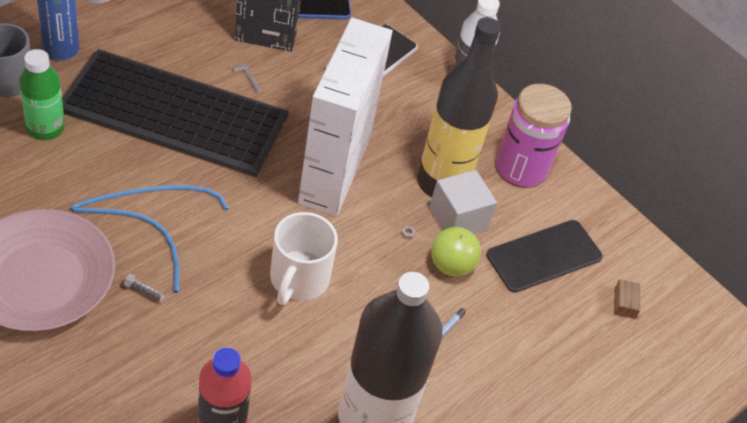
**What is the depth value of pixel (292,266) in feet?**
Approx. 4.6 feet

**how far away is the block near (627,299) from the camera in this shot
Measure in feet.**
Approx. 4.9 feet

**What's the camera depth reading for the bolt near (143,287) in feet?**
Approx. 4.7 feet

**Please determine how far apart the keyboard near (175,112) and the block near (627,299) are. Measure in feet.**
Approx. 2.2 feet

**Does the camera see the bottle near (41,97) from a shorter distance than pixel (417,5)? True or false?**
True

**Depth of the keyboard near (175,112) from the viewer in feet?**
Approx. 5.3 feet

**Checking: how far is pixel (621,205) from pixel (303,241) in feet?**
Approx. 1.6 feet

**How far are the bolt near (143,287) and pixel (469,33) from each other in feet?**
Approx. 2.0 feet

